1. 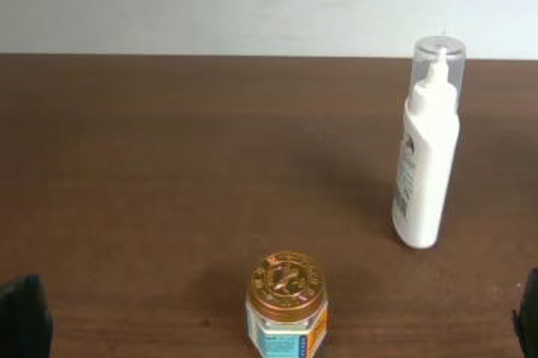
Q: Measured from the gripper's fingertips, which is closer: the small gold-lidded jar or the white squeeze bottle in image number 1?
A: the small gold-lidded jar
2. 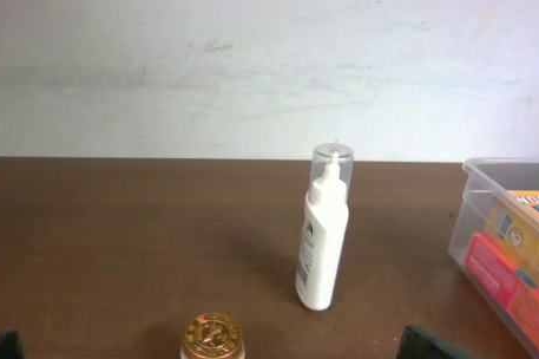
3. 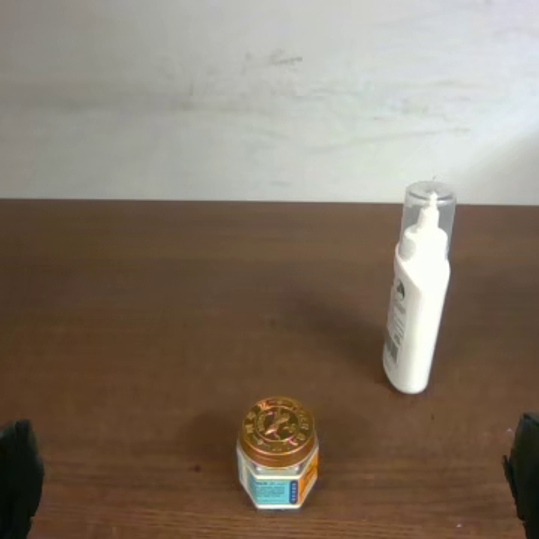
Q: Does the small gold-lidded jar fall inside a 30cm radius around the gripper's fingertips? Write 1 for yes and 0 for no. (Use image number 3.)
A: 1
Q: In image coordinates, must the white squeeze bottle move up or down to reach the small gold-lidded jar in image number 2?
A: down
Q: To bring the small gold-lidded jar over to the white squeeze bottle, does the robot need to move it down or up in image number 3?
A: up
